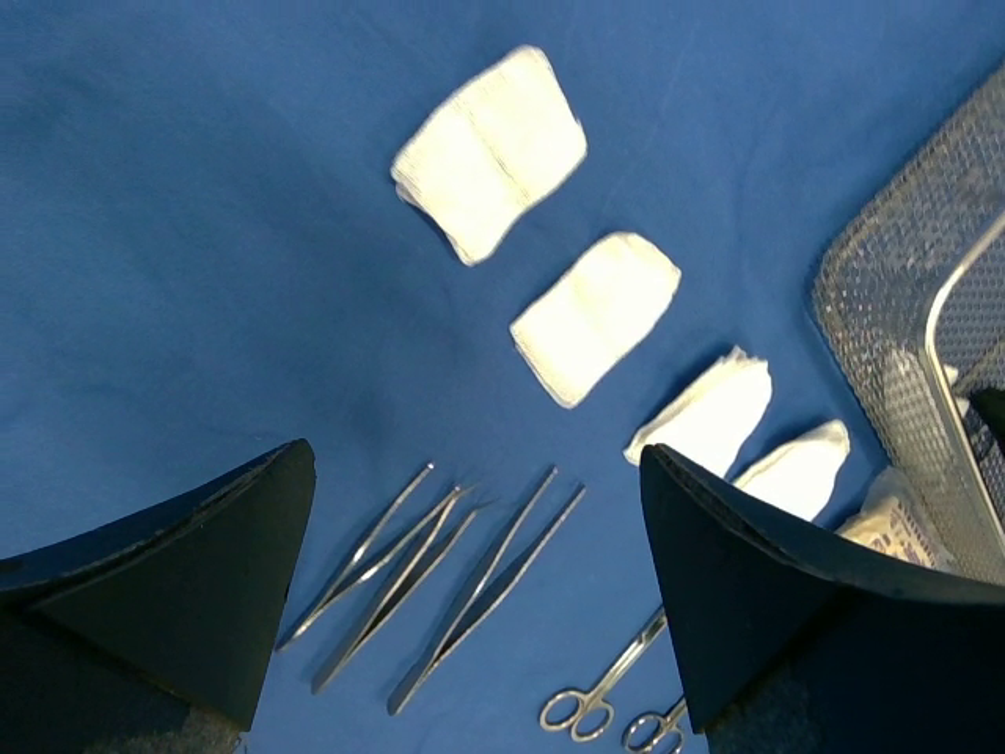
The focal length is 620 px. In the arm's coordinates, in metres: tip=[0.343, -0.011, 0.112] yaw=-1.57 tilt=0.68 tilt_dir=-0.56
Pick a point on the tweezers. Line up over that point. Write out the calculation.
Tweezers: at (479, 597)
Where the gripper would land: (390, 355)
Error right in the image: about 0.036 m
Error up in the image: about -0.121 m
Image right, in the arm's axes = (cos(yaw), sin(yaw)) = (cos(-1.57), sin(-1.57)) = (0.001, -1.000)
Image up, in the arm's axes = (-sin(yaw), cos(yaw)) = (1.000, 0.001)
Move = error right * image right + error up * image up = 0.036 * (0.001, -1.000) + (-0.121) * (1.000, 0.001) = (-0.121, -0.036) m
Target = tip + move = (0.343, -0.011) + (-0.121, -0.036) = (0.222, -0.047) m
Distance to move = sqrt((-0.121)^2 + (-0.036)^2) = 0.126 m
Lined up already (within 0.02 m)? 0.126 >= 0.02, so no
